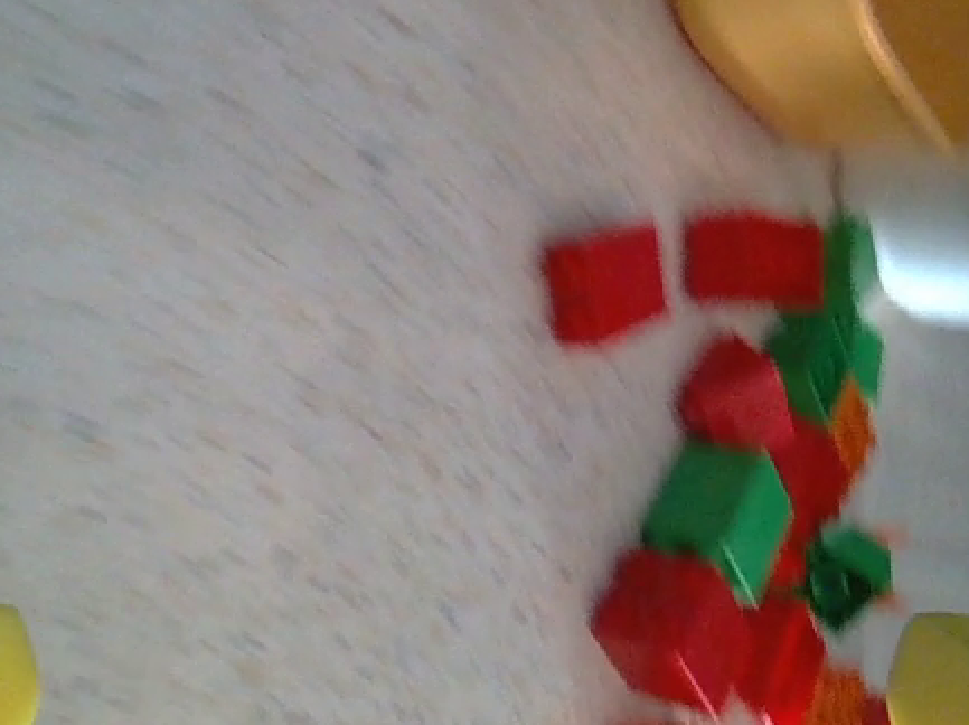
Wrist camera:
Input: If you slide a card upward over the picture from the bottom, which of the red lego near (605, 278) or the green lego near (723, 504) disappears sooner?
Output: The green lego
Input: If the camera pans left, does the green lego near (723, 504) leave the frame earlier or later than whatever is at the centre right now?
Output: Earlier
